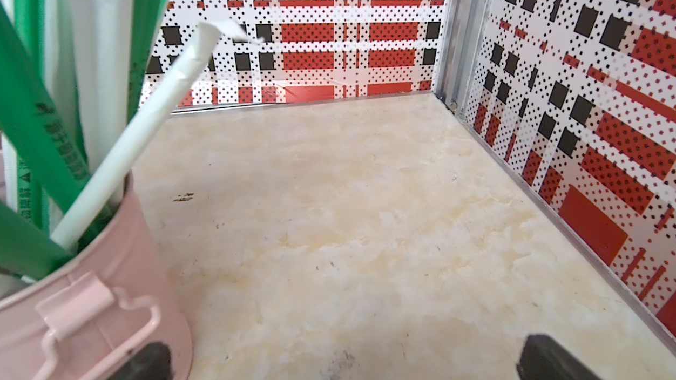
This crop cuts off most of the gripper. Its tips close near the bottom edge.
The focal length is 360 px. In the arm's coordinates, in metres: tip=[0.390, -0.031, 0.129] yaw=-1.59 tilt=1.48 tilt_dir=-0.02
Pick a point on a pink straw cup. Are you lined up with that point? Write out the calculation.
Pink straw cup: at (6, 340)
Spot straight below the gripper: below the image
Offset right in the image: about -0.104 m
Offset up in the image: about 0.013 m
Image right, in the arm's axes = (cos(yaw), sin(yaw)) = (cos(-1.59), sin(-1.59)) = (-0.019, -1.000)
Image up, in the arm's axes = (-sin(yaw), cos(yaw)) = (1.000, -0.019)
Move = offset right * image right + offset up * image up = -0.104 * (-0.019, -1.000) + 0.013 * (1.000, -0.019) = (0.015, 0.104) m
New position = tip + move = (0.390, -0.031) + (0.015, 0.104) = (0.405, 0.073) m
Distance to move = sqrt(0.015^2 + 0.104^2) = 0.105 m
Lined up (within 0.02 m)? 0.105 >= 0.02, so no
